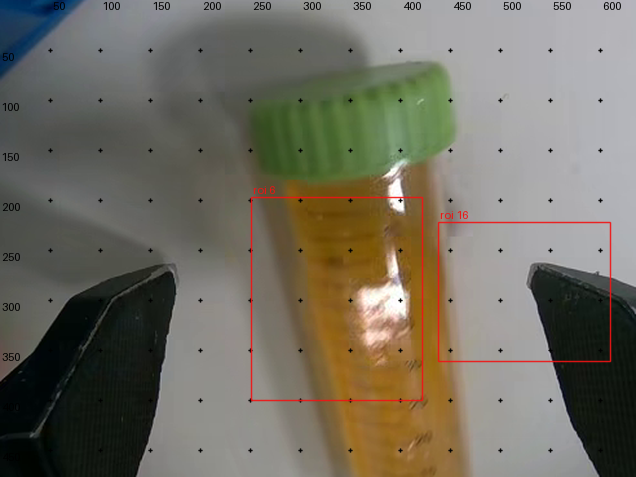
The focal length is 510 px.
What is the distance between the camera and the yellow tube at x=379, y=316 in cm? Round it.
Its depth is about 10 cm.
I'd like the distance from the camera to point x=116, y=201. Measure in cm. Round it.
10 cm from the camera.
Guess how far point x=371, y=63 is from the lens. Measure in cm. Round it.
Somewhere near 10 cm.
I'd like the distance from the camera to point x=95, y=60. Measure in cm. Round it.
I'd estimate 9 cm.
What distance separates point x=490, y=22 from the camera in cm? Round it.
10 cm.
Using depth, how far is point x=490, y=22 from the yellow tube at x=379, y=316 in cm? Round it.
Somewhere around 6 cm.
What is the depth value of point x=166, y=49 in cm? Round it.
Maybe 9 cm.
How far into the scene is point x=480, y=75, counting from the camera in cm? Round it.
About 10 cm from the camera.
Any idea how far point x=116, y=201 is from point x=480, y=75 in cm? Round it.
About 8 cm.
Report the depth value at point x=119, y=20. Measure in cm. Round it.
Around 9 cm.
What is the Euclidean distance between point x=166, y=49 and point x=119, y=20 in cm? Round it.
Roughly 1 cm in a straight line.
